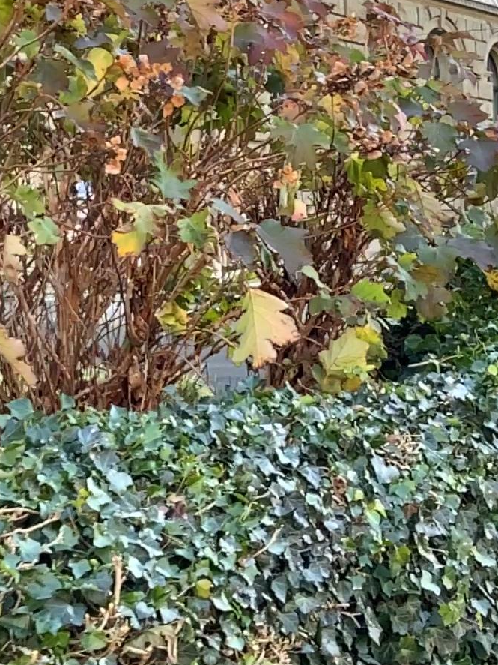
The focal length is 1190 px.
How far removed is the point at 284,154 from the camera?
3207 mm

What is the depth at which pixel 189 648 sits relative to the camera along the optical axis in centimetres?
206

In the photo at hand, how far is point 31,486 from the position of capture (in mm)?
2156

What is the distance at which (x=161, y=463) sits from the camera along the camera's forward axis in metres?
2.43

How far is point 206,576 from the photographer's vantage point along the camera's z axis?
2.18 m

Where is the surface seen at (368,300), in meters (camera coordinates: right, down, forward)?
(0.35, -0.09, 3.45)

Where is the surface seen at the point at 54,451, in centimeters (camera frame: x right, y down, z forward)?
(-37, 23, 232)

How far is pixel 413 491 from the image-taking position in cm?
281

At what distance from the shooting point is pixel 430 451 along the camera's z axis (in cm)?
300

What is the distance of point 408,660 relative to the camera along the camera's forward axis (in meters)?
2.62

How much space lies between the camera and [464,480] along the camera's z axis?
117 inches
